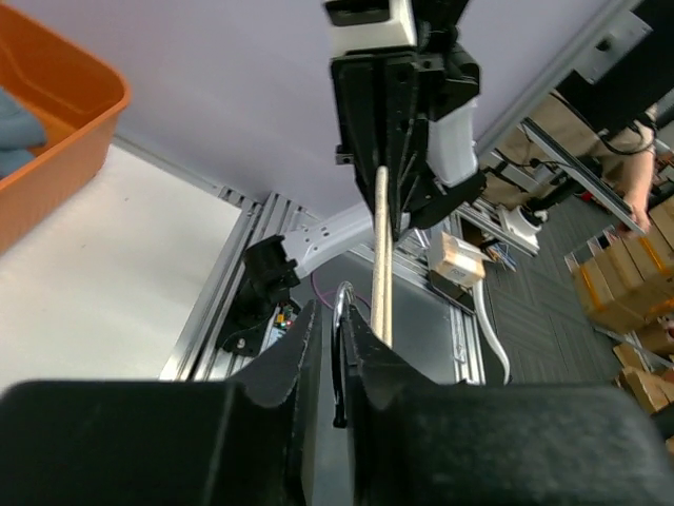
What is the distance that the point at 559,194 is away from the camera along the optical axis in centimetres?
129.8

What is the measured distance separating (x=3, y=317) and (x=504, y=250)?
3211 millimetres

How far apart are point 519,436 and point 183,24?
2.759ft

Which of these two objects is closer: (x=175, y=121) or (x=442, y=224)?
(x=175, y=121)

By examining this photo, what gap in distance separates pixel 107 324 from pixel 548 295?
3.33 meters

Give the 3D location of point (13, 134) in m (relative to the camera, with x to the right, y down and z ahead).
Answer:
(-0.469, -0.176, 0.585)

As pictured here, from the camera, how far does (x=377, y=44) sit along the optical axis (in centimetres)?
28.2

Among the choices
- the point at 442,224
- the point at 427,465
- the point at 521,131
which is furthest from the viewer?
the point at 442,224

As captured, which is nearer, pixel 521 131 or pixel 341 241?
pixel 341 241

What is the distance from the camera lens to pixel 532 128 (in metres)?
0.89

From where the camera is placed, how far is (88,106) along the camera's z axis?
679 millimetres

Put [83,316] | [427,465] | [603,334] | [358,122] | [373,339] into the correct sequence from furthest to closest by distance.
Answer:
[603,334], [83,316], [358,122], [373,339], [427,465]

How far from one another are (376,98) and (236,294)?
50.2 centimetres

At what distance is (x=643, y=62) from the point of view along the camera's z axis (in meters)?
0.71

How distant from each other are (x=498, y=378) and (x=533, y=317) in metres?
2.20

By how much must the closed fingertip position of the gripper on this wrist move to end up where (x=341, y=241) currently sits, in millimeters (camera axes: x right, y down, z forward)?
(7, -42, 472)

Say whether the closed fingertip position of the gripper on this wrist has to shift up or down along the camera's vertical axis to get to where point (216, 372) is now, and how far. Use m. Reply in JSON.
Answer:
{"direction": "down", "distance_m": 0.154}

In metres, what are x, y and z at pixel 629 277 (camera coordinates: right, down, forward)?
(2.281, 0.165, 3.187)

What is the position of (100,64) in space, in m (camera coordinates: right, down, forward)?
(-0.371, -0.299, 0.634)

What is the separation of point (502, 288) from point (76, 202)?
9.214ft

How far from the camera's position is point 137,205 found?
72.3cm

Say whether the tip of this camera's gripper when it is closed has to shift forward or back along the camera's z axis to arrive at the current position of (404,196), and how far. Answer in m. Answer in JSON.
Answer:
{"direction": "forward", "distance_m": 0.180}

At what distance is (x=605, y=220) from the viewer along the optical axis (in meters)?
5.17

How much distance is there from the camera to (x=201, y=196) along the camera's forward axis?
0.82m

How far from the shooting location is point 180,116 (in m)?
0.82

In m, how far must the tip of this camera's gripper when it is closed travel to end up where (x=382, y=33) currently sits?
0.21

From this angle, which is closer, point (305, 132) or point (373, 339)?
point (373, 339)
